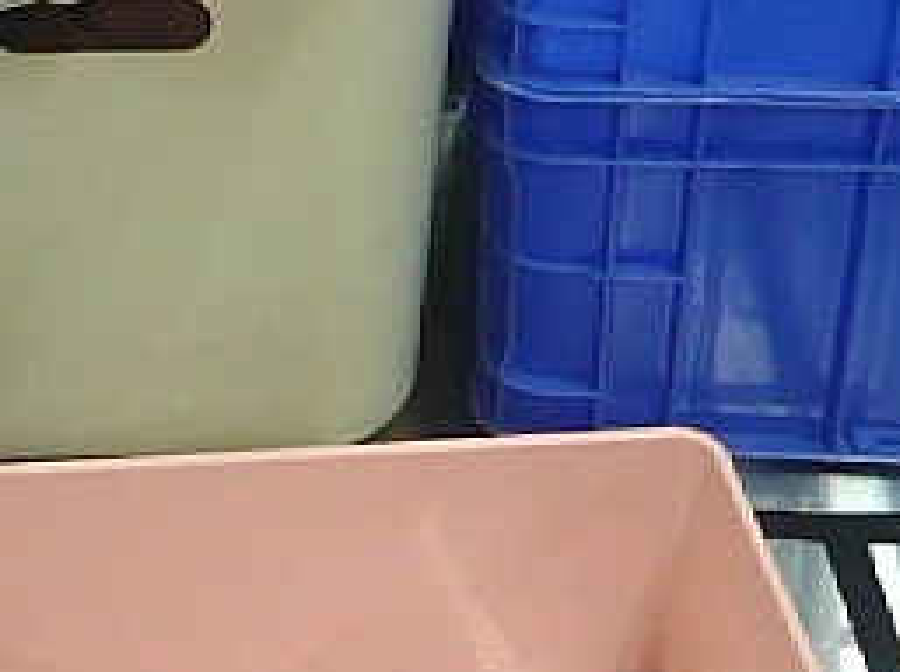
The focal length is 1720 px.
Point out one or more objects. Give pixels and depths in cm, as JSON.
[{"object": "cream plastic basket", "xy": [183, 197], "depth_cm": 62.6}]
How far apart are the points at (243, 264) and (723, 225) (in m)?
0.179
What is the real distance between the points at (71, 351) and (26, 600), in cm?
12.8
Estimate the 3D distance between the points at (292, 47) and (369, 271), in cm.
9.9
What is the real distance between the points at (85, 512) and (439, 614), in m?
0.120
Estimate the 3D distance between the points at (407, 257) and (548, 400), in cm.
8.3
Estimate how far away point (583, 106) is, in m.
0.621
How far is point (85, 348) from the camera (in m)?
0.654
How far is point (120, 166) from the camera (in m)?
0.618
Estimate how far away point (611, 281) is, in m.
0.655
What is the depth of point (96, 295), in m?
0.642
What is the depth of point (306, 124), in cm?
61.3
